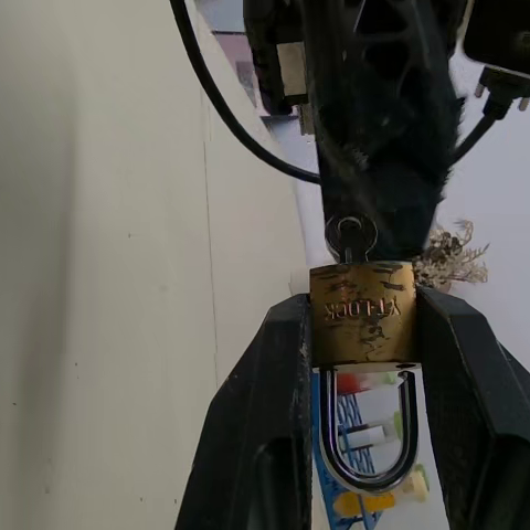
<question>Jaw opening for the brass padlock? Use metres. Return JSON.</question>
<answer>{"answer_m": 0.022}</answer>
